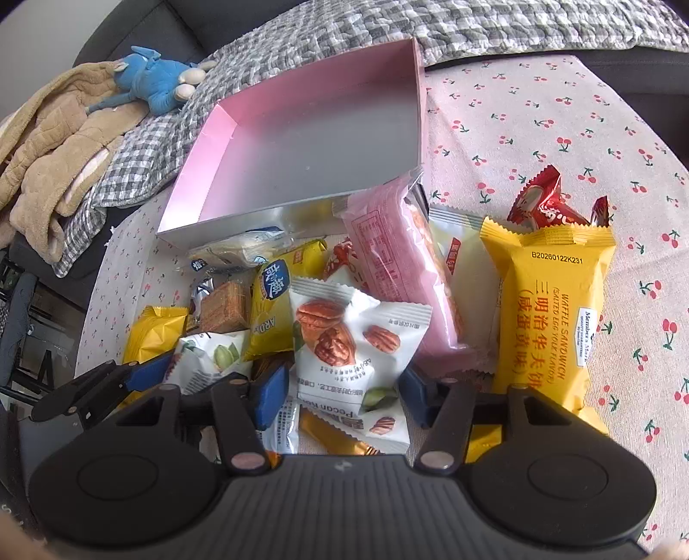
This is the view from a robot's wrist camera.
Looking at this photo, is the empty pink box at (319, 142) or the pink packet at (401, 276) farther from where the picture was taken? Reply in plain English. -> Comparing the pink packet at (401, 276) and the empty pink box at (319, 142), the more distant object is the empty pink box.
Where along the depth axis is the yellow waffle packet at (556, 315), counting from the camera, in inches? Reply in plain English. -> The image puts the yellow waffle packet at (556, 315) at a depth of 4.2 inches.
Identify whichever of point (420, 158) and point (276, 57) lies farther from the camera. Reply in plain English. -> Of point (420, 158) and point (276, 57), the more remote from the camera is point (276, 57).
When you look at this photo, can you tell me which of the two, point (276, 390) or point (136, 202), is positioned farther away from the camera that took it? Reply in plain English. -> Depth comparison of point (276, 390) and point (136, 202): the farther is point (136, 202).
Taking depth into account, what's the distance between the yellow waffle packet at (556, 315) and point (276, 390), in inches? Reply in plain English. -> Straight-line distance, the yellow waffle packet at (556, 315) to point (276, 390): 4.4 inches.
